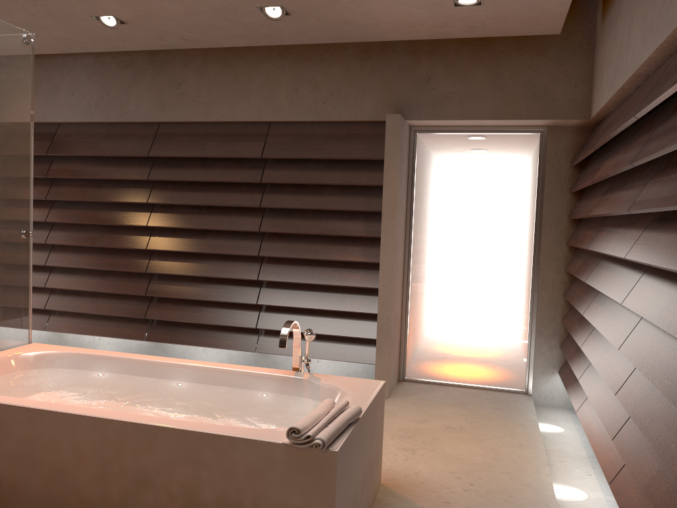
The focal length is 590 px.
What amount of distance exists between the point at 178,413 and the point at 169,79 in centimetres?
317

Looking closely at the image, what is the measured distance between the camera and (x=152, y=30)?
4.02m

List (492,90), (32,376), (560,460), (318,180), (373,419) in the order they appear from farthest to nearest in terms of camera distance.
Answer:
(318,180) > (492,90) > (560,460) > (32,376) > (373,419)

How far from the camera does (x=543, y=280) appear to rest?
4.34m

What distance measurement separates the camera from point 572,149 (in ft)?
13.9

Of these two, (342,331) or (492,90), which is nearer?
(492,90)

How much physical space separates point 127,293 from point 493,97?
326 centimetres

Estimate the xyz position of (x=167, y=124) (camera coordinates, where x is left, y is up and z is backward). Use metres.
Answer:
(1.42, 1.08, -4.86)

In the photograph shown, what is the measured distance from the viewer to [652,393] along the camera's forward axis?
2.09 metres

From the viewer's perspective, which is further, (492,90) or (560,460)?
(492,90)

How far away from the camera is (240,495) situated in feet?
6.62

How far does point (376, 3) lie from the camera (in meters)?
3.36

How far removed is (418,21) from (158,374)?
8.44 ft

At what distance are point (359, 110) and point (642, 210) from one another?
257cm

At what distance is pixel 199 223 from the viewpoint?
4.68 meters

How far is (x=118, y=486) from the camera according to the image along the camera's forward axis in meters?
2.14

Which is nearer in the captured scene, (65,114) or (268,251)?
(268,251)

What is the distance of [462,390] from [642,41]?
8.97 ft

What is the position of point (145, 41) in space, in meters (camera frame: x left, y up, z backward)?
(1.41, 1.55, -4.28)

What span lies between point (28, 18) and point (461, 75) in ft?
9.69

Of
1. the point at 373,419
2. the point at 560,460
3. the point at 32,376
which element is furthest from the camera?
the point at 560,460

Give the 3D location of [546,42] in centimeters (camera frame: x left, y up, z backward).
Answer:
(-143, 145, -402)

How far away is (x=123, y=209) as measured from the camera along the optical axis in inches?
193
